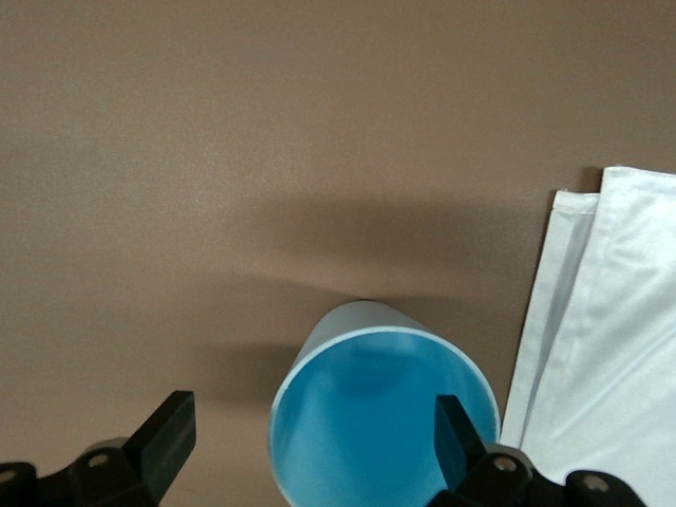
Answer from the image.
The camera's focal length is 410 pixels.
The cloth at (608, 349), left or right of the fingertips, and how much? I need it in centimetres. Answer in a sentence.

The TCP must translate sideways to align with the cloth at (608, 349), by 15.3 centimetres to the right.

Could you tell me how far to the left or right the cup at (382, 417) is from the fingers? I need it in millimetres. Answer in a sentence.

The side-to-side move that centers the gripper on the cup at (382, 417) is 31 millimetres to the right.

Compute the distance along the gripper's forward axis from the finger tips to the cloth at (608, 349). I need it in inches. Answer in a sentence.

The forward distance from the fingertips along the gripper's pointing direction to the cloth at (608, 349) is 2.1 inches.

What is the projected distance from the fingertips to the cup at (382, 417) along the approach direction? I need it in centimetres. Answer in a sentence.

Only counting the approach direction, the cup at (382, 417) is forward of the fingertip plane by 3.4 centimetres.

